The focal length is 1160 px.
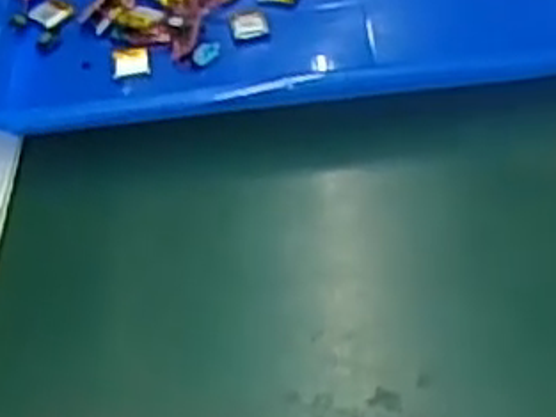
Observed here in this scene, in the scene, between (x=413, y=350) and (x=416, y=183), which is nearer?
(x=413, y=350)

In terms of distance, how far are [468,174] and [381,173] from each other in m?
0.04

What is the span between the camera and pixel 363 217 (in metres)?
0.53

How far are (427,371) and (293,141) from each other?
0.525 ft

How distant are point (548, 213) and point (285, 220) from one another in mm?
120

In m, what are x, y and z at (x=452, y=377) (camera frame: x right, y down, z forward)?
(0.070, 0.067, 0.467)

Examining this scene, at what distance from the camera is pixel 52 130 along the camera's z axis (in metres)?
0.58

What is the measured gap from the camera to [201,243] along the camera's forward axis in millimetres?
542

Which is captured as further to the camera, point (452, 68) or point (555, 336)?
point (452, 68)

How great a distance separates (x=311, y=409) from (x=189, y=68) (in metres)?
0.21

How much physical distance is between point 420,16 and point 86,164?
196 millimetres

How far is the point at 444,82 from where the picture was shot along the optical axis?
1.880 ft

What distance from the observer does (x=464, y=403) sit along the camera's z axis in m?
0.46

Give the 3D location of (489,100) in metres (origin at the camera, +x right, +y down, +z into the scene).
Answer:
(0.107, -0.055, 0.583)

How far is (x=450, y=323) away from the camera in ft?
1.59

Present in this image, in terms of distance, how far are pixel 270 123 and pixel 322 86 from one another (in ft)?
0.12

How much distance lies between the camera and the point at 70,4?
2.147ft

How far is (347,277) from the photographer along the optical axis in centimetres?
50.6

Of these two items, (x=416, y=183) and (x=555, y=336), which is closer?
(x=555, y=336)

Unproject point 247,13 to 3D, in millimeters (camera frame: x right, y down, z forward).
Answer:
(-16, -107, 630)

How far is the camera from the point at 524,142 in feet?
1.82
